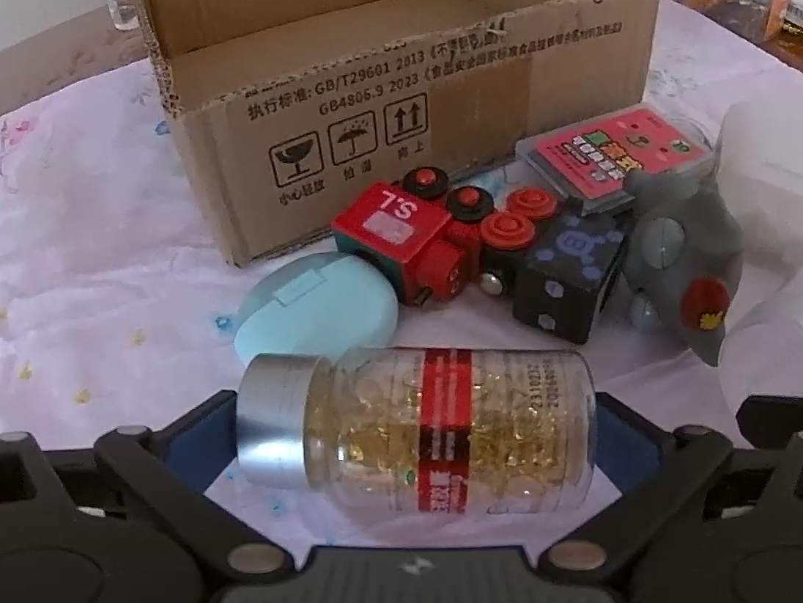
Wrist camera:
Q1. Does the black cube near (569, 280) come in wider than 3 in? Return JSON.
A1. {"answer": false}

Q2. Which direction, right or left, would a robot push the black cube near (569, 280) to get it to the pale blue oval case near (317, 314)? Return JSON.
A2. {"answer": "left"}

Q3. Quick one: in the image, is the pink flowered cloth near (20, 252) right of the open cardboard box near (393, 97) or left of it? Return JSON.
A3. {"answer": "left"}

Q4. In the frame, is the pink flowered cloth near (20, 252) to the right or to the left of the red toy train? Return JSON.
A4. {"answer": "left"}

